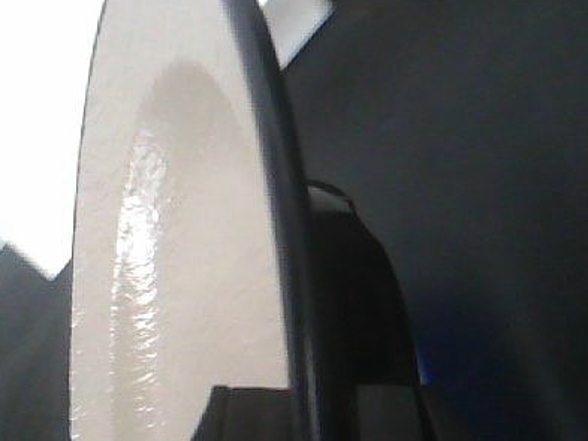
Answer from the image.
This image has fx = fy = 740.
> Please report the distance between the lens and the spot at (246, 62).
Approx. 122 mm
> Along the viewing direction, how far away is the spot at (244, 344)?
Approx. 187 mm
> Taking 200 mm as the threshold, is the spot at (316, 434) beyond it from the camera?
No
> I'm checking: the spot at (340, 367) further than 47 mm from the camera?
Yes
